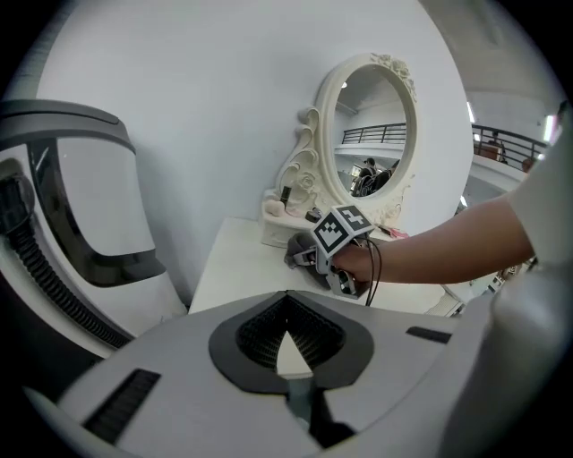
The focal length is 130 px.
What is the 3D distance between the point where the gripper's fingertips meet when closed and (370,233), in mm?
179

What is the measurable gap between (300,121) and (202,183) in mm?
380

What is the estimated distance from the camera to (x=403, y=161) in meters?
0.49

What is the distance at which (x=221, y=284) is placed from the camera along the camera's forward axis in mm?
236

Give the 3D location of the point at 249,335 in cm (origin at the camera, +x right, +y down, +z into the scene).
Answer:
(-2.0, 5.9, 6.1)

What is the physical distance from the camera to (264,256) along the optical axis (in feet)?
1.14

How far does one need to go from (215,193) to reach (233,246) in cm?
21.2

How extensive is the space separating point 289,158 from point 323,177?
0.427 feet

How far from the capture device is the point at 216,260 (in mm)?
282

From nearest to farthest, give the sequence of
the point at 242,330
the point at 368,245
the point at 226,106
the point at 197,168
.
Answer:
the point at 242,330
the point at 368,245
the point at 226,106
the point at 197,168

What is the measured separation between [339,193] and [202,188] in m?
0.48

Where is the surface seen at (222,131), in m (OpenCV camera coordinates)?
(-0.192, -0.291, 0.337)

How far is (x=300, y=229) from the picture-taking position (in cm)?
36.9

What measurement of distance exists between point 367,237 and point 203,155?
1.606 ft

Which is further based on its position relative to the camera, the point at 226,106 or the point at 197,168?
the point at 197,168

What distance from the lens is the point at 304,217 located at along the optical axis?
0.41 metres

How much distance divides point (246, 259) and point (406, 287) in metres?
0.55

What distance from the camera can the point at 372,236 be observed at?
471 millimetres

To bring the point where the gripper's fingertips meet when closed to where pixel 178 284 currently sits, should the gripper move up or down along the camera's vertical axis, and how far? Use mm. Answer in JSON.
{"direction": "down", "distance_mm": 258}

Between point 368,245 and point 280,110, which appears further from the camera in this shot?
point 280,110

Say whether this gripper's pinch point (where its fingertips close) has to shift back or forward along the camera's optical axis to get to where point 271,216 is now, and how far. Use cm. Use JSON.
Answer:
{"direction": "forward", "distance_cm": 24.1}

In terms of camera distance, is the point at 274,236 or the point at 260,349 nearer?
the point at 260,349

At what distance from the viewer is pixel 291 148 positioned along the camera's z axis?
1.340 feet

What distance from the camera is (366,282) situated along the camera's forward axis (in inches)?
9.15

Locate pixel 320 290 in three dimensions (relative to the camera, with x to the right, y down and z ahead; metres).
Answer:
(0.082, 0.149, 0.295)

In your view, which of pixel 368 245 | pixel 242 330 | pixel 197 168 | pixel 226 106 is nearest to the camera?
pixel 242 330

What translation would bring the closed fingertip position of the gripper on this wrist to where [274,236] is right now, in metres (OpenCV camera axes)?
(-0.040, -0.026, 0.264)
